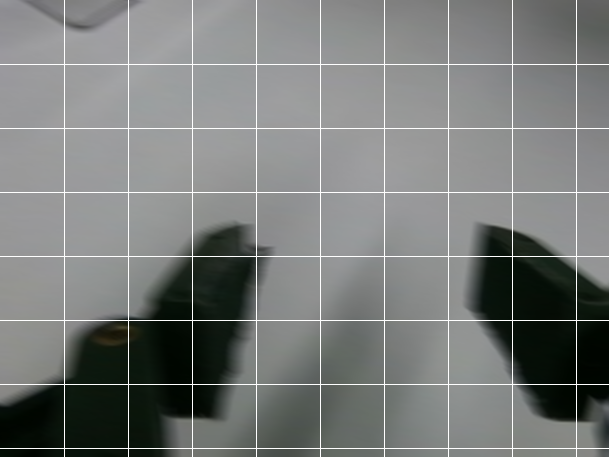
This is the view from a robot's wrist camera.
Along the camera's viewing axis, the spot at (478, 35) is 9.8 inches out.
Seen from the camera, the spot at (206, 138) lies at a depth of 8.0 inches.
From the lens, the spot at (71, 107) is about 8.2 inches away.
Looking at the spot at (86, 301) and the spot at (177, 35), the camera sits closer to the spot at (86, 301).
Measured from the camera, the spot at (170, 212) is 7.2 inches away.
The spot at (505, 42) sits 9.8 inches from the camera.
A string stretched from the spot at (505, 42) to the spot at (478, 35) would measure 0.7 inches.
